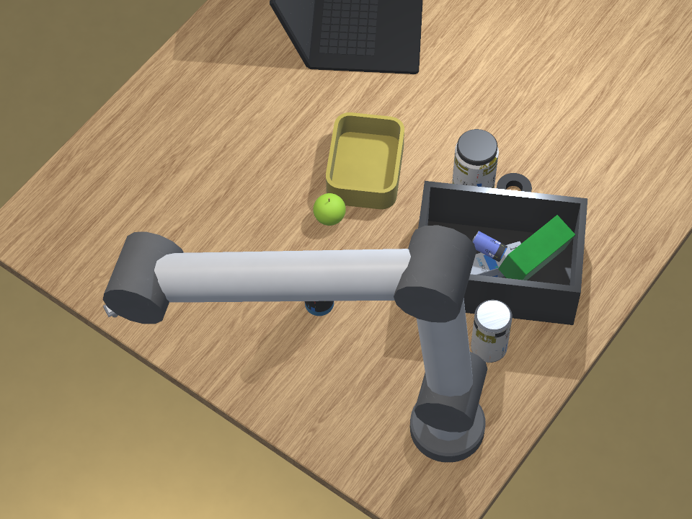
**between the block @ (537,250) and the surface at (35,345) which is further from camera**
the surface at (35,345)

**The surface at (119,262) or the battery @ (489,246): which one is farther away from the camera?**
the battery @ (489,246)

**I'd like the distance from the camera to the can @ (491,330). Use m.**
2.84 m

